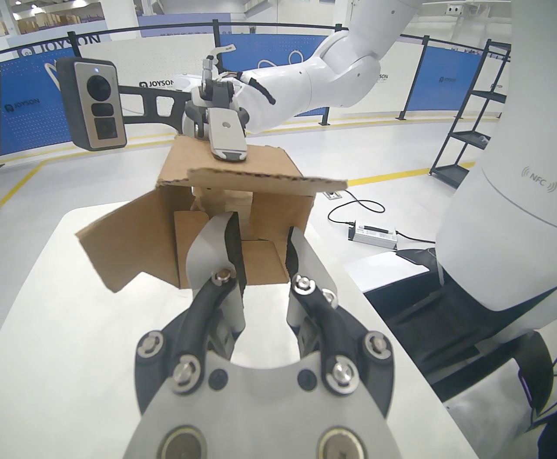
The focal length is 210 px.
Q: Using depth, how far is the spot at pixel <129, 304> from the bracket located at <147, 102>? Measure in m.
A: About 0.303 metres.
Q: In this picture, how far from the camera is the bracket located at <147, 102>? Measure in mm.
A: About 205 millimetres.
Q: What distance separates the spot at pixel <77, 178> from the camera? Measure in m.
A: About 1.955 metres.
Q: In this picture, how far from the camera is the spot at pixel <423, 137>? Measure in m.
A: About 2.765 metres.
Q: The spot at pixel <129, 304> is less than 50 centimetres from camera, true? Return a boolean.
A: True
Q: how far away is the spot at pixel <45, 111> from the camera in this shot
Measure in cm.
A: About 209.6 centimetres.
